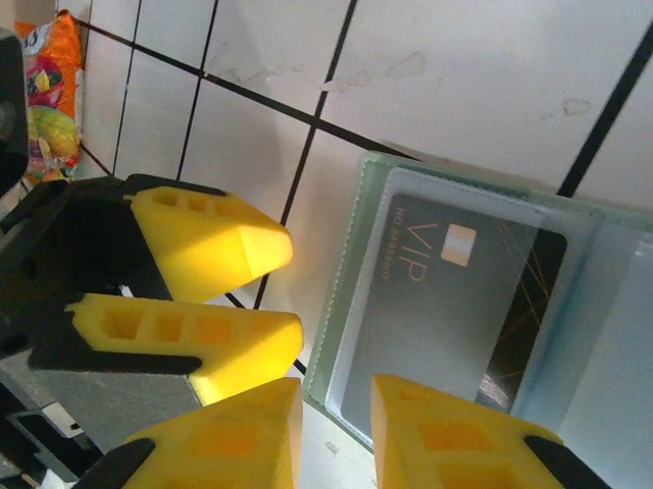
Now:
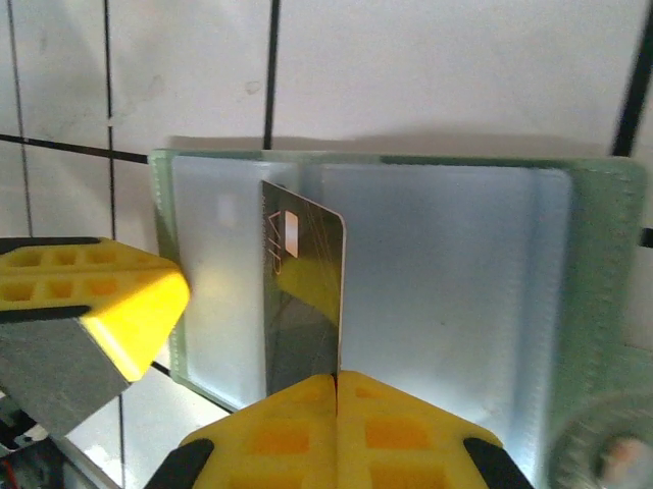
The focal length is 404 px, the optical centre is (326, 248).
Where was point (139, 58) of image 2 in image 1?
[397, 24]
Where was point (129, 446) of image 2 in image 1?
hidden
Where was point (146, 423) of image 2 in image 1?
hidden
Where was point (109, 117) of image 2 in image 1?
[327, 81]
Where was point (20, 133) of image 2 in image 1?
[201, 66]
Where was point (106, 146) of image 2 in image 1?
[311, 111]
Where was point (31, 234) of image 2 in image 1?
[179, 172]
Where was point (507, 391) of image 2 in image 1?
out of view
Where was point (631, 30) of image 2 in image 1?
out of view
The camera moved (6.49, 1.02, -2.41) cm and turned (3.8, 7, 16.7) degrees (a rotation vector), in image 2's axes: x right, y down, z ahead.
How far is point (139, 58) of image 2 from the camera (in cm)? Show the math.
In image 1: (397, 24)
Lens distortion: small
Corrected for the turn = (397, 24) rotated by (-3.8, -7, -16.7) degrees = (285, 55)
Parallax in x = 285 - 139 = 146 px
Pixels from centre = 285 - 326 = -41 px
Depth = (focal length × move right - pixels from centre × move ahead) / parallax = (404 × 6.49 - (-41) × (-2.41)) / 146 = (2621.96 - 98.81) / 146 = 2523.15 / 146 = 17.3 cm
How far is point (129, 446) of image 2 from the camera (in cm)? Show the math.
In image 1: hidden, so can't triangulate
Estimated depth ≈ 22.8 cm
